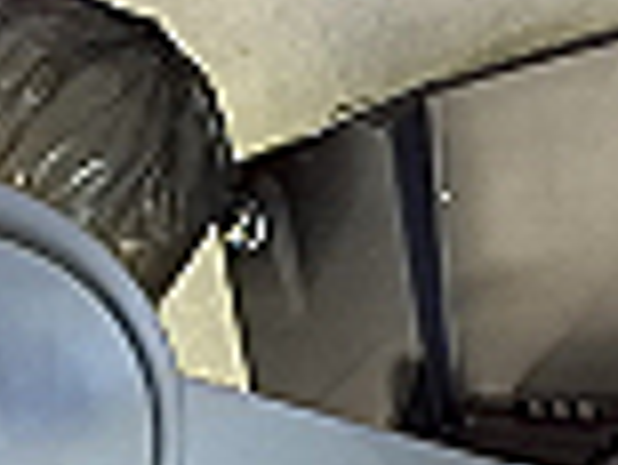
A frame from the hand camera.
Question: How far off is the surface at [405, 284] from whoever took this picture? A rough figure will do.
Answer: 0.55 m

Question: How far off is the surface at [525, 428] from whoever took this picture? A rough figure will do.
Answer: 0.49 m

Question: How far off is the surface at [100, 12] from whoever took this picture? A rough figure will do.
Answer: 0.52 m

